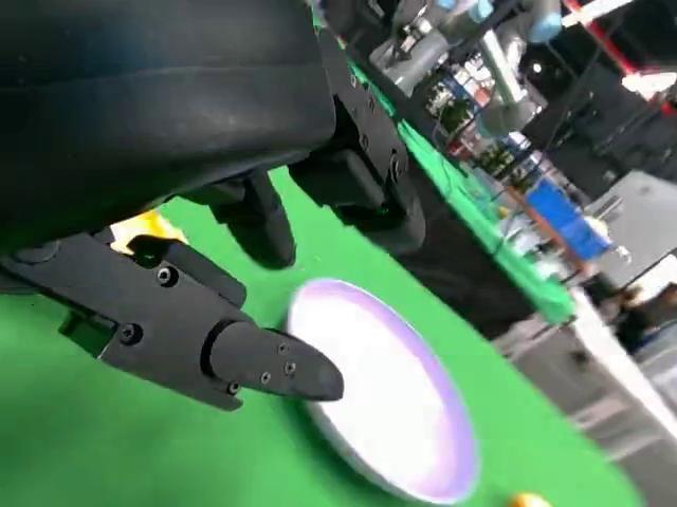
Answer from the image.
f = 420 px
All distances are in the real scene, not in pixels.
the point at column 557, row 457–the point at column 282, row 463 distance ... 50.0 centimeters
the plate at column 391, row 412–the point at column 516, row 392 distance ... 39.1 centimeters
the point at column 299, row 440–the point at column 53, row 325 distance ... 14.8 centimeters
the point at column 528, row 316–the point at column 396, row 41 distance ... 117.1 centimeters
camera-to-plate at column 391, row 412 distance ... 33.1 centimeters
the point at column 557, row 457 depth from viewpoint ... 57.0 centimeters
